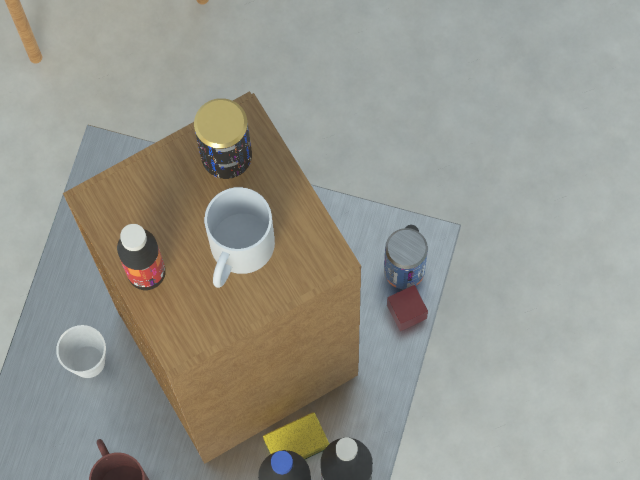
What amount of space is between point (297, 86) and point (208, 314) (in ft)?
5.286

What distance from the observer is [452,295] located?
3672 millimetres

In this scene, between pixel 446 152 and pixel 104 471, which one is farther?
pixel 446 152

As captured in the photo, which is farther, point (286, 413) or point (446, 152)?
point (446, 152)

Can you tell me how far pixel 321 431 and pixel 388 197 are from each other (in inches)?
41.16

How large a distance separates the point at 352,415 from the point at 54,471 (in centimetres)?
47.2

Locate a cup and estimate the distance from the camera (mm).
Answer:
[82, 351], 2845 mm

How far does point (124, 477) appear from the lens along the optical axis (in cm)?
278.3

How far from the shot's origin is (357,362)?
2.746m

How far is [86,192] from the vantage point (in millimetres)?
2315

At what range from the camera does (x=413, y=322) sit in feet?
9.308

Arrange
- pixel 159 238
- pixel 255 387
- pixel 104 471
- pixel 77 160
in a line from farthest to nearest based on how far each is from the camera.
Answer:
pixel 77 160 > pixel 104 471 > pixel 255 387 > pixel 159 238

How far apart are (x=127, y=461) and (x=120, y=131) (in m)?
1.194

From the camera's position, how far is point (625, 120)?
3.782 meters

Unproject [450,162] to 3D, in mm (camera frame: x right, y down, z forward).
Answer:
(273, -162, 3759)

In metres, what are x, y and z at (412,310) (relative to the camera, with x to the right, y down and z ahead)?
(0.145, 0.110, 2.812)

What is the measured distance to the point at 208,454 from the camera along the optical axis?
9.015 ft

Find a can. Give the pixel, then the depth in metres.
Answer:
[223, 138], 2.204 metres

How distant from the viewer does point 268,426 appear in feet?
9.203
